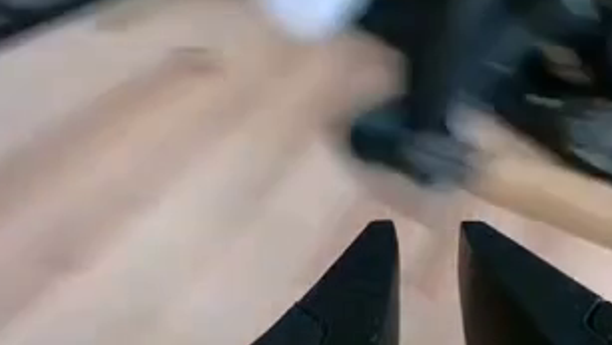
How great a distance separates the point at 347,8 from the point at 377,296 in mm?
513

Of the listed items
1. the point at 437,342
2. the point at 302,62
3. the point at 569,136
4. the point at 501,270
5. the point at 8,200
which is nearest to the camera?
the point at 501,270

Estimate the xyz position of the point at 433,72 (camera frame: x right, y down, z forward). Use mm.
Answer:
(44, -34, 217)

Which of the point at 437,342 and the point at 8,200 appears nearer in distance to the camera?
the point at 8,200

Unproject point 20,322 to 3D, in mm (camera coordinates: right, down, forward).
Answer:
(-124, 65, 302)

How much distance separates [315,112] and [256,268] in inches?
6.62

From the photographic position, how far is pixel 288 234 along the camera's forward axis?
40.5 cm

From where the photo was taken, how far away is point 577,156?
613mm

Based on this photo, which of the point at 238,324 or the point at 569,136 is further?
the point at 569,136

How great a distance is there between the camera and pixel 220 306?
1.145 ft

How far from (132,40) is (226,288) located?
0.209 meters

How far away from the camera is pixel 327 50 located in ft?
1.905

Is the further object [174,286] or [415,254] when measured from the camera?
[415,254]

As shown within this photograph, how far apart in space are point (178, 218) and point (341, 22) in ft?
0.923

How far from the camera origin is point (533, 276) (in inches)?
3.19

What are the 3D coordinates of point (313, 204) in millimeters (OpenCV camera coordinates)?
(7, 21, 432)

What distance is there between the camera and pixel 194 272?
35.7 cm

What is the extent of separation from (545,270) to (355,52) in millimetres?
531

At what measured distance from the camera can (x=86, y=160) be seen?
380mm

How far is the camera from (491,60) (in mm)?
217

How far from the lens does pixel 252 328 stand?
0.347 metres

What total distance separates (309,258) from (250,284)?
47 mm

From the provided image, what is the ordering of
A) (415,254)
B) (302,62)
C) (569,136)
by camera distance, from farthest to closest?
(569,136) → (302,62) → (415,254)
